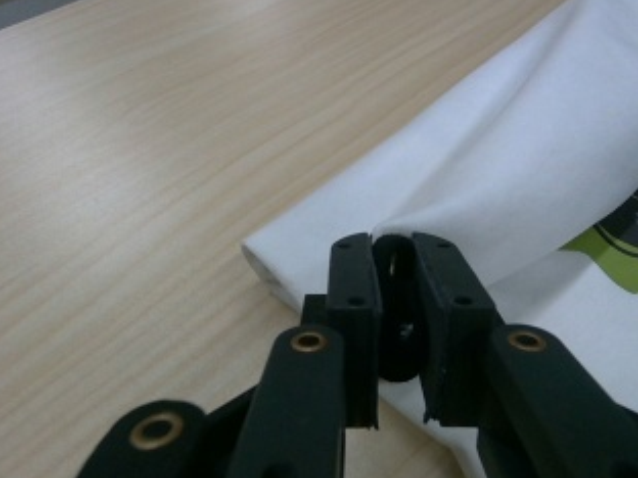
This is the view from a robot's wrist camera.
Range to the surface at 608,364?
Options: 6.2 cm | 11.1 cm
11.1 cm
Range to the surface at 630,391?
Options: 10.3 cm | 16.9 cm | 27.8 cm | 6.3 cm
10.3 cm
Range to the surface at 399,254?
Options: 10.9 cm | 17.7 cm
10.9 cm
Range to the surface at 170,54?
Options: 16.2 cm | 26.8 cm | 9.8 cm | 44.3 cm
26.8 cm
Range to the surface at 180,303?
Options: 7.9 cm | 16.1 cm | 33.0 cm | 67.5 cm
16.1 cm
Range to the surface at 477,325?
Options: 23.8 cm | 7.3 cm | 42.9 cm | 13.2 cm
7.3 cm
